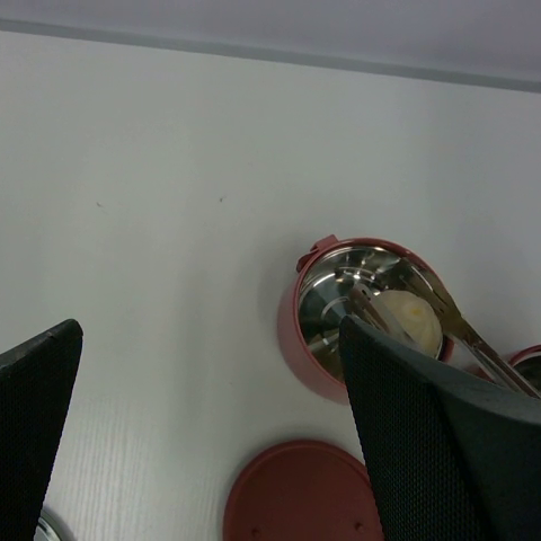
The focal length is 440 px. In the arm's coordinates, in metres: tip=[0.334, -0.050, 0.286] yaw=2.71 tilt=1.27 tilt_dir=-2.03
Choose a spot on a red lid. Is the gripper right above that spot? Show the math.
Red lid: at (302, 490)
Going straight down, the gripper lands at: (188, 408)
Gap right in the picture ≈ 0.099 m
Gap up in the picture ≈ -0.069 m
Picture right, in the arm's axes = (cos(yaw), sin(yaw)) = (cos(2.71), sin(2.71)) = (-0.908, 0.418)
Picture up, in the arm's axes = (-sin(yaw), cos(yaw)) = (-0.418, -0.908)
Move = gap right × picture right + gap up × picture up = 0.099 × (-0.908, 0.418) + (-0.069) × (-0.418, -0.908) = (-0.061, 0.104) m
Target = tip + move = (0.334, -0.050) + (-0.061, 0.104) = (0.273, 0.054) m
Distance to move = √((-0.061)² + 0.104²) = 0.121 m
Lined up (within 0.02 m)? 0.121 ≥ 0.02, so no
